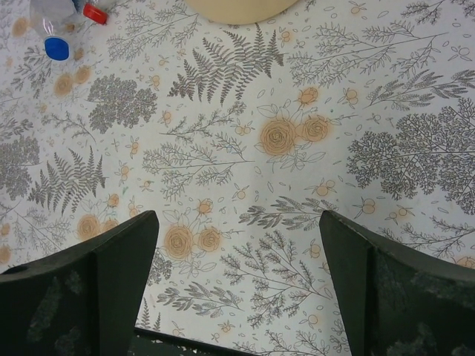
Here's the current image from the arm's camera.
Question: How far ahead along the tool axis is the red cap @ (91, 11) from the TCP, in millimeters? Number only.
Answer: 383

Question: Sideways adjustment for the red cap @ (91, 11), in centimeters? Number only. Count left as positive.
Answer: +21.6

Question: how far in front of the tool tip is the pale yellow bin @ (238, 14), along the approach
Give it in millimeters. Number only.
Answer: 294

